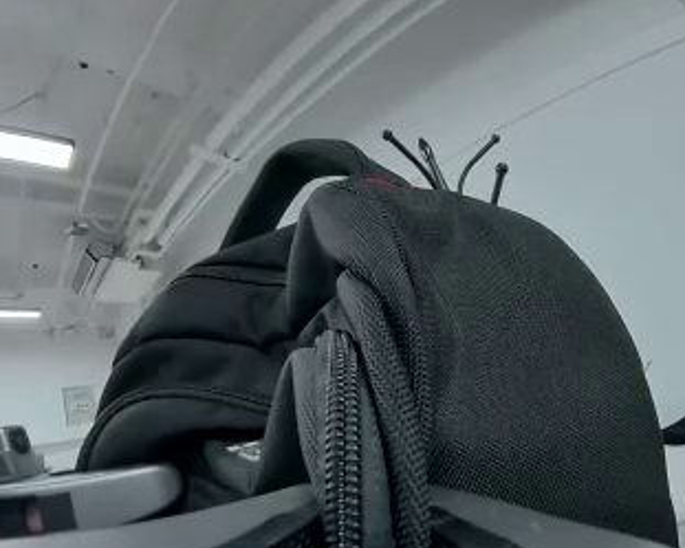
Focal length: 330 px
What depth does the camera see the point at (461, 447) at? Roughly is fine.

9 centimeters

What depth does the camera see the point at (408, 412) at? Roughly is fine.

9 centimeters

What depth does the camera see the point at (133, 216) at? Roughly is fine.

262 centimeters

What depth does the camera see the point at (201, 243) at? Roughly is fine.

298 centimeters

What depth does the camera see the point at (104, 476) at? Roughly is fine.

11 centimeters

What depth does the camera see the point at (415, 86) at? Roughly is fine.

170 centimeters

